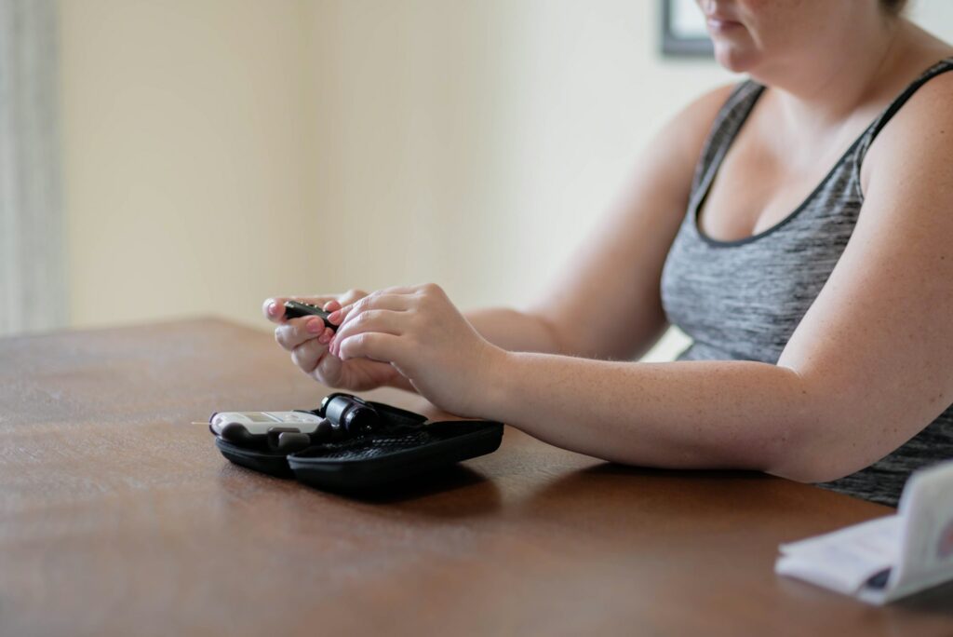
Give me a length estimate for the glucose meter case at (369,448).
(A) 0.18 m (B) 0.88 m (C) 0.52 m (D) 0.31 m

(A) 0.18 m

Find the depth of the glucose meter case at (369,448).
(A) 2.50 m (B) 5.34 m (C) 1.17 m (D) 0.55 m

(C) 1.17 m

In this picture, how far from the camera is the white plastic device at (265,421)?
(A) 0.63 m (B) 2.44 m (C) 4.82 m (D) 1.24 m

(D) 1.24 m

